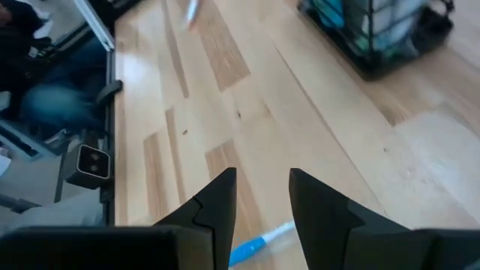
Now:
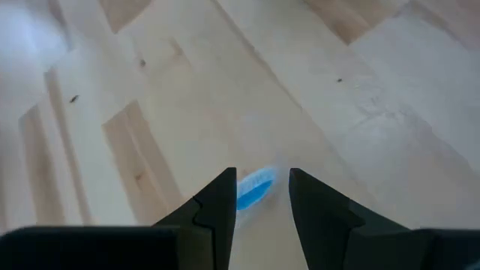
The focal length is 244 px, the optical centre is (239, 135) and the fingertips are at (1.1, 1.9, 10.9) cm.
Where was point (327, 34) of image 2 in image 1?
[377, 116]
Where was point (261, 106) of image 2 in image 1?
[324, 159]
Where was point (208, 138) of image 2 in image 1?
[283, 175]
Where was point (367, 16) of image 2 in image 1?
[409, 108]
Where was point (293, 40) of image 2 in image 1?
[352, 116]
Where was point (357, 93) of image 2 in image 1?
[397, 161]
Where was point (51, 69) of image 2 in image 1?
[171, 108]
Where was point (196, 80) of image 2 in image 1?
[278, 133]
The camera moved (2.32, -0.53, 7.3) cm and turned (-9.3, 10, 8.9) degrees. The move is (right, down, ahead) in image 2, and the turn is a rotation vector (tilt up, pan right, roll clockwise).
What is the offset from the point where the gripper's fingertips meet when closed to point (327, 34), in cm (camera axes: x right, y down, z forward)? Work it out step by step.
Match in image 1: (377, 116)
Lens distortion: small
Corrected for the turn = (377, 116) rotated by (9.3, -10, -8.9) degrees = (322, 61)
Parallax in y = 61 - 34 = 27 px
Pixels from centre = 61 - 135 = -74 px
Depth = (focal length · move down - pixels from centre · move ahead) / parallax = (244 · (-0.53) - (-74) · 7.3) / 27 = (-129.32 - (-540.2)) / 27 = 410.88 / 27 = 15.2 cm
Right of the camera = (x - centre x) · depth / focal length = (327 - 239) · 15.2 / 244 = 5.5 cm
Down from the camera = (y - centre y) · depth / focal length = (34 - 135) · 15.2 / 244 = -6.3 cm
From the fingertips = (right, down, depth) - fingertips = (5.5, -6.3, 15.2) - (1.1, 1.9, 10.9) = (4.4, -8.2, 4.3) cm
Between the fingers? no
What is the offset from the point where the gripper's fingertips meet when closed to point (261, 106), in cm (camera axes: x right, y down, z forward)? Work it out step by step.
Match in image 1: (324, 159)
Lens distortion: small, but there's too little parallax to triangulate reliably
Depth ≈ 15.3 cm
Right of the camera = (x - centre x) · depth / focal length = (261 - 239) · 15.3 / 244 = 1.4 cm
Down from the camera = (y - centre y) · depth / focal length = (106 - 135) · 15.3 / 244 = -1.8 cm
From the fingertips = (right, down, depth) - fingertips = (1.4, -1.8, 15.3) - (1.1, 1.9, 10.9) = (0.3, -3.7, 4.4) cm
Between the fingers? no
